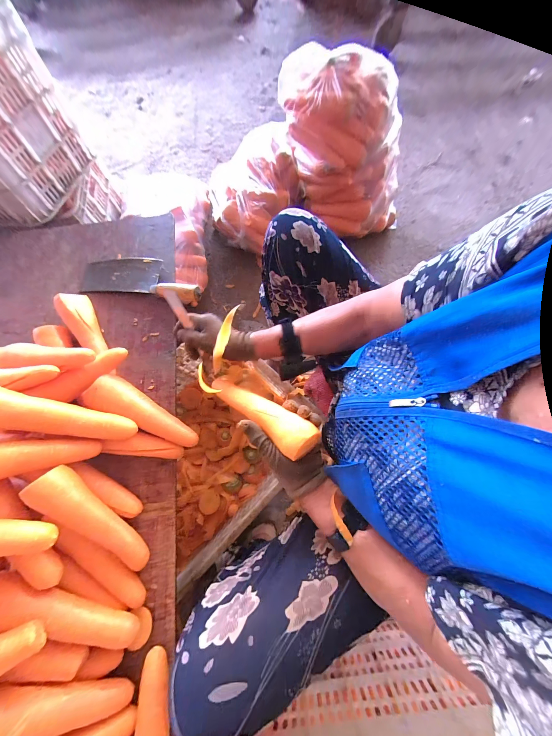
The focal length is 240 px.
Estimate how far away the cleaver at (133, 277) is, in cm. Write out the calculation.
Edges: (83, 275), (199, 287)
Real size ≈ 24.4 cm
Size in the image = √((199 - 83)² + (287 - 275)²) = 117 px
Distance = focal length × real size / size in the image = 240 × 24.4 / 117 = 50.1 cm
